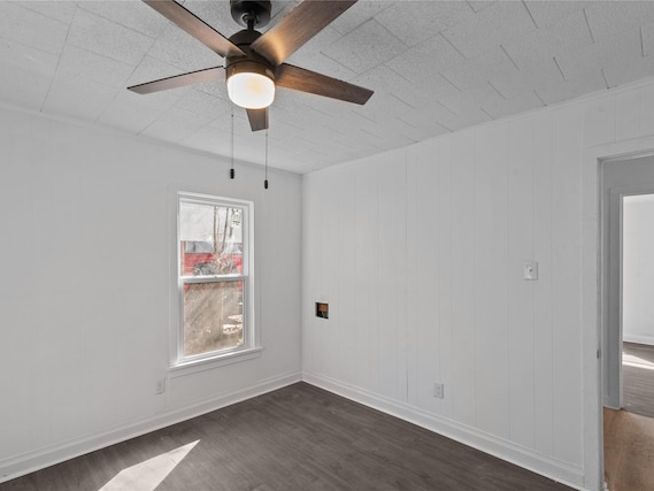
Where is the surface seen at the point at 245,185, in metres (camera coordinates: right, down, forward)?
(-0.89, -0.65, 3.81)

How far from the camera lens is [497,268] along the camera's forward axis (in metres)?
2.79

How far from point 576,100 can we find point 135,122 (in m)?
3.15

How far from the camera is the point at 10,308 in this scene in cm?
234

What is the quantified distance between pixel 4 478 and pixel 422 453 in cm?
292

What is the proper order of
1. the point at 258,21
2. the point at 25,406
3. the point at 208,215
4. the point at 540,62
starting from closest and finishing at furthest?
the point at 258,21
the point at 540,62
the point at 25,406
the point at 208,215

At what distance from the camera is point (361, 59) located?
73.1 inches

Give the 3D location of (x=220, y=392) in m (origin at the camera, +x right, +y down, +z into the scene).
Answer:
(-1.08, 1.48, 3.52)

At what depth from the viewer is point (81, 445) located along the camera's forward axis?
2613mm

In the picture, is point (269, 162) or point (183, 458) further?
point (269, 162)

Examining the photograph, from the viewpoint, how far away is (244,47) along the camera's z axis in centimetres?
135

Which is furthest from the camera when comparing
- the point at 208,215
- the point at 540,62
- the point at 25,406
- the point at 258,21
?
the point at 208,215

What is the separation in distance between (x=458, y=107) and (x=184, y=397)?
11.0 feet

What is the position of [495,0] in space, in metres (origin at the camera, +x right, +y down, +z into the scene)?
(0.68, -0.99, 1.47)

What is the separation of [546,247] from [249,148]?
2575 mm

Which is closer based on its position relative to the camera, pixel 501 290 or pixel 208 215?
pixel 501 290

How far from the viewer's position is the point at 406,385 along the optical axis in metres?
3.33

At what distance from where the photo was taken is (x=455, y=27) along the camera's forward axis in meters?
1.62

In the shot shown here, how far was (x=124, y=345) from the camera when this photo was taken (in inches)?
113

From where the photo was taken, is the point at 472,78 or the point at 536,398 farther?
the point at 536,398

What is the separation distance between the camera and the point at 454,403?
3.00m

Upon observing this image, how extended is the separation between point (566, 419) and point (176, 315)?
3.14m

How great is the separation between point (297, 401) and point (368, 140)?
8.82ft
